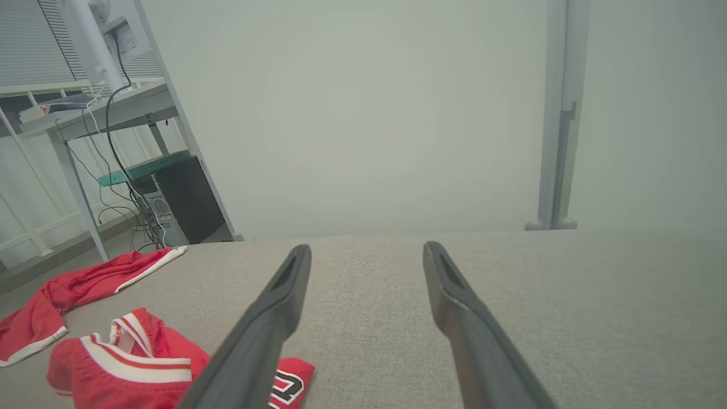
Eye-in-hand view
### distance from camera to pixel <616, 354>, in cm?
~21.8 centimeters

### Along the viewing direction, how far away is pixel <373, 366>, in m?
~0.245 meters

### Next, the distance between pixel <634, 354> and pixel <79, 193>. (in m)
~1.818 meters

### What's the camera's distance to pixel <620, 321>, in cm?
~24.4 centimeters

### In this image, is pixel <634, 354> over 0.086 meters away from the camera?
yes

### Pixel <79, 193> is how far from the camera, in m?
~1.216 meters

